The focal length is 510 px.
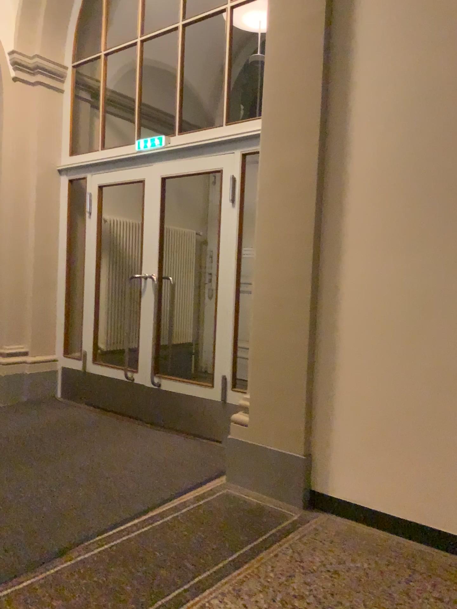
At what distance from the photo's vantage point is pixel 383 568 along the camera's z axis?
2.20 metres

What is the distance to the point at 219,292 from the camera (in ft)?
12.6

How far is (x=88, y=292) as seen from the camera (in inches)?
187

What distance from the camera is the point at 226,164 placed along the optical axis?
3789mm

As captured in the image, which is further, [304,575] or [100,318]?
[100,318]

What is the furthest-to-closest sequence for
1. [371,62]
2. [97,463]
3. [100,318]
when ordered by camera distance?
[100,318] → [97,463] → [371,62]

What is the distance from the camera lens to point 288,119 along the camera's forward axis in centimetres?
282

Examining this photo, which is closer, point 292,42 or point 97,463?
point 292,42

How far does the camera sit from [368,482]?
262 cm

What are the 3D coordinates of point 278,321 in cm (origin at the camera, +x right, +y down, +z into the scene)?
(29, 13, 288)

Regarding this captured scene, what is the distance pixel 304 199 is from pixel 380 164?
16.9 inches

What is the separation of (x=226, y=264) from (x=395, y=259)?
1.49 m

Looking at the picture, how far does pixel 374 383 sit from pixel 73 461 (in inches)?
76.8

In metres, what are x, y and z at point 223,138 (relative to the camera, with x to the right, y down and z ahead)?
(-0.03, -1.20, 3.80)

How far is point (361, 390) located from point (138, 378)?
228 centimetres

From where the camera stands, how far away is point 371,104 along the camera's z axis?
8.56 feet

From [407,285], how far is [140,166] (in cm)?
266

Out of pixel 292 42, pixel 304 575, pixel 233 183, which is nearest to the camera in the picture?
pixel 304 575

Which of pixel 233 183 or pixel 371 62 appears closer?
pixel 371 62

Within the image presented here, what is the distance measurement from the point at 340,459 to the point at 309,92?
1988 millimetres

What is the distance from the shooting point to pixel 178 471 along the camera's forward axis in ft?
10.5

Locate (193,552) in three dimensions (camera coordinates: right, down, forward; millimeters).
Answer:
(-156, 1142, 2270)

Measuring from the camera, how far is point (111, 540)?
234cm
